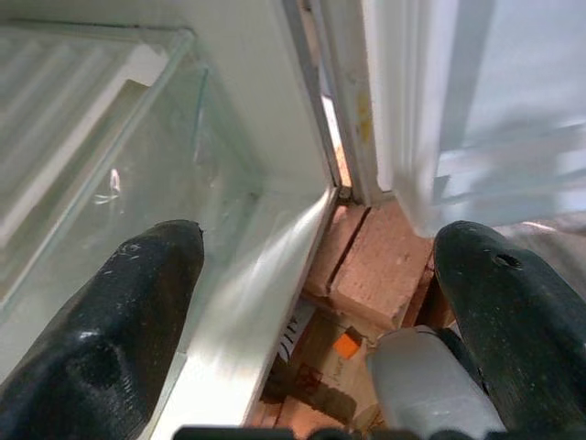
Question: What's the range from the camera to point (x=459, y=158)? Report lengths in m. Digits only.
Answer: 0.288

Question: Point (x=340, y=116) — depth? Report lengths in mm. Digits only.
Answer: 345

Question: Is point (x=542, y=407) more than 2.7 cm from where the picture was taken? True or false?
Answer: True.

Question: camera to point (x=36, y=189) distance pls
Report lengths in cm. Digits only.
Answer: 21.9

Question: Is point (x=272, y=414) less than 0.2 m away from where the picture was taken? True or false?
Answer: False.

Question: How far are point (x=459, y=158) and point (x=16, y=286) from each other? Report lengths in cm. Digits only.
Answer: 31.3

